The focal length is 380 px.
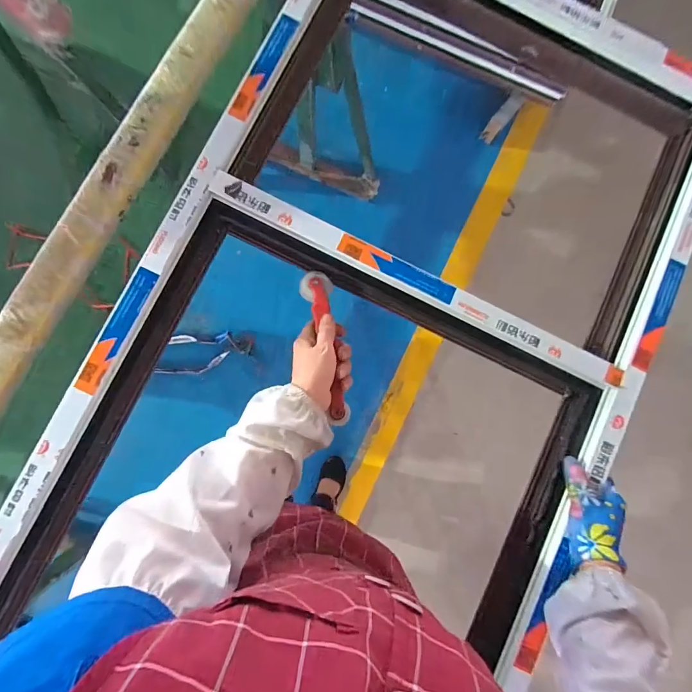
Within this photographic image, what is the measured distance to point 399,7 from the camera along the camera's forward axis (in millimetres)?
1035

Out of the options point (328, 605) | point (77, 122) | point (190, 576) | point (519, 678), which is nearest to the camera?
point (328, 605)

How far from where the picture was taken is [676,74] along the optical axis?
20.88 inches

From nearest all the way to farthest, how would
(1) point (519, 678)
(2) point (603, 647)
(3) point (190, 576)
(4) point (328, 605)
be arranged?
(4) point (328, 605)
(3) point (190, 576)
(2) point (603, 647)
(1) point (519, 678)

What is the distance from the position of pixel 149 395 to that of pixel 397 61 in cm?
148.1

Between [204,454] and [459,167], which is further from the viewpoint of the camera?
[459,167]

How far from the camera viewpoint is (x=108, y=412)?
45.4 centimetres

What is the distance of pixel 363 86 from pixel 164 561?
1.593m

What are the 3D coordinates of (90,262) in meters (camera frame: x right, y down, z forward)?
(-0.339, -0.111, 0.505)

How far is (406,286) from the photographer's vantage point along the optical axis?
467 millimetres

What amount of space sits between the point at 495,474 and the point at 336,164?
122.8cm

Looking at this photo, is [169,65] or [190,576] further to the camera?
[169,65]

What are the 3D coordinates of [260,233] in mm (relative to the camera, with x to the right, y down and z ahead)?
(-112, -147, 495)

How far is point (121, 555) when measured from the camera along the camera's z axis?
297 millimetres

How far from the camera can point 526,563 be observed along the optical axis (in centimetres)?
48.6

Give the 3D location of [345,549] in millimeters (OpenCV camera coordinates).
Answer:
(-1, 274, 511)

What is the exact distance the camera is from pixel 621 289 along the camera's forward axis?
0.548 meters

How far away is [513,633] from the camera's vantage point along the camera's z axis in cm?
45.3

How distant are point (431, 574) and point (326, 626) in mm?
1244

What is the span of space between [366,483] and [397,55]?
5.009ft

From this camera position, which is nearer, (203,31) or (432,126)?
(203,31)

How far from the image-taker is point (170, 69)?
1.747ft

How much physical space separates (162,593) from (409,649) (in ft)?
0.598
